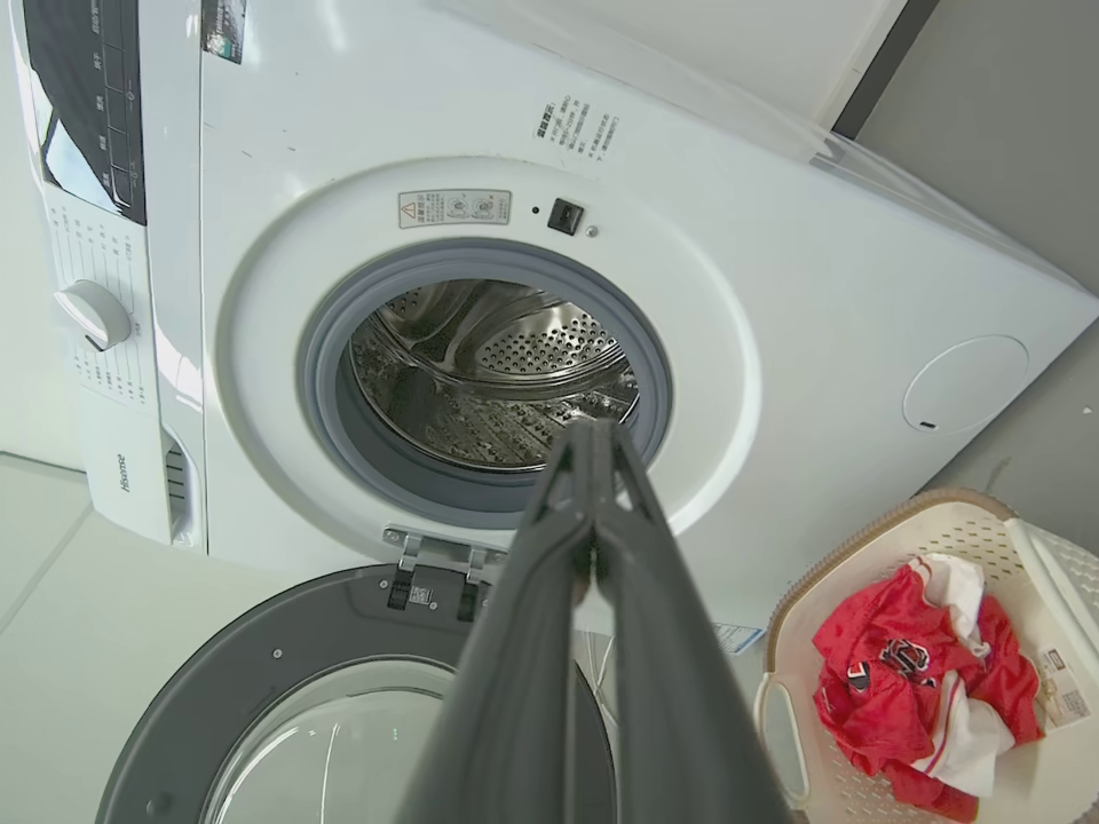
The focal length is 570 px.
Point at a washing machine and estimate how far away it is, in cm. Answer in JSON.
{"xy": [437, 232], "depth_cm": 42.7}
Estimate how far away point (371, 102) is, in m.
0.35
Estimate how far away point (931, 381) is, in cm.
50.5
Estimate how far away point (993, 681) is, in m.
0.47
